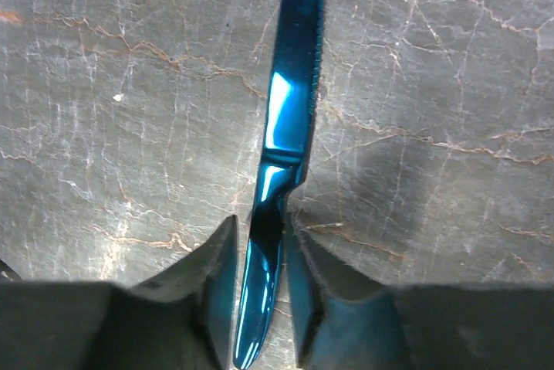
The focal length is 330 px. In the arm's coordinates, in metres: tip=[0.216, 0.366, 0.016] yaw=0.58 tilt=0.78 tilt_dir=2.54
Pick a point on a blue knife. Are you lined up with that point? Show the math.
Blue knife: at (298, 45)
Going straight down, the gripper lands at: (266, 220)
Gap right in the picture: about 0.015 m
Gap up in the picture: about 0.075 m
Picture right, in the arm's axes = (cos(yaw), sin(yaw)) = (cos(0.58), sin(0.58)) = (0.836, 0.548)
Picture up, in the arm's axes = (-sin(yaw), cos(yaw)) = (-0.548, 0.836)
Move = gap right * picture right + gap up * picture up = 0.015 * (0.836, 0.548) + 0.075 * (-0.548, 0.836) = (-0.029, 0.071) m
Target = tip + move = (0.216, 0.366) + (-0.029, 0.071) = (0.187, 0.437) m
Distance to move = sqrt((-0.029)^2 + 0.071^2) = 0.077 m
Lined up (within 0.02 m)? 0.077 >= 0.02, so no
